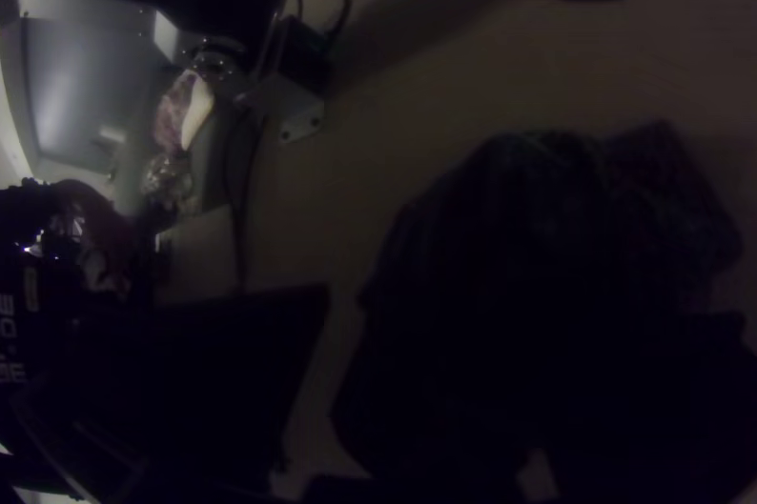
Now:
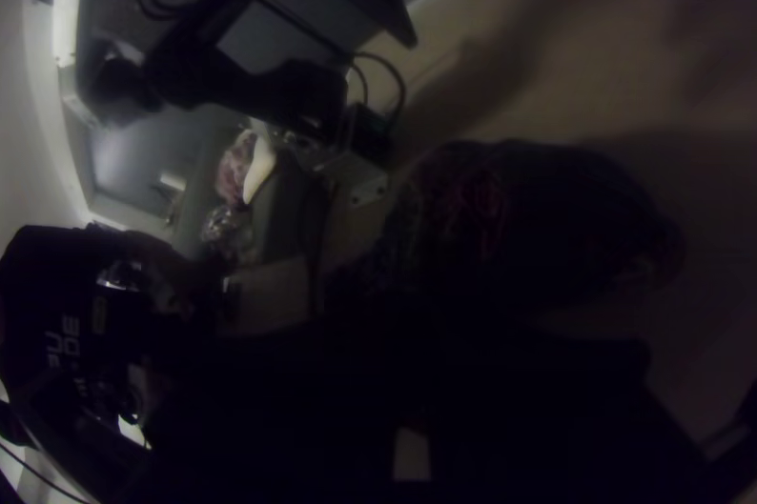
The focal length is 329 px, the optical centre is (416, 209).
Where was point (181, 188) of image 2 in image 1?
[121, 140]
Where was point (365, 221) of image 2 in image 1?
[297, 160]
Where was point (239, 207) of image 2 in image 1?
[178, 154]
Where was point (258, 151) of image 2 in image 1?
[196, 93]
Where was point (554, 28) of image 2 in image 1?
out of view
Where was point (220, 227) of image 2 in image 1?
[159, 177]
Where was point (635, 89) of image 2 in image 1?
[640, 16]
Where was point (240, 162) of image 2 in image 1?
[178, 106]
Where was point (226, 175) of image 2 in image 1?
[164, 121]
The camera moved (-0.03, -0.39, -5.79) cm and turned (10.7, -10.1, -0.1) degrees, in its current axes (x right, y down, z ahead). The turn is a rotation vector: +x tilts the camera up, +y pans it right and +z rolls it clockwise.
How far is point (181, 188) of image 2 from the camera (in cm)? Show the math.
In image 1: (121, 140)
Lens distortion: too large to triangulate
Estimated depth ≈ 276.6 cm
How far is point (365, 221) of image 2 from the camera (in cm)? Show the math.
In image 1: (297, 160)
Lens distortion: small
Corrected for the turn = (297, 160) rotated by (-10.7, 10.1, 0.1) degrees = (360, 223)
Disparity in x = 360 - 365 = -5 px, too small to triangulate
Estimated depth ≈ 33.7 cm
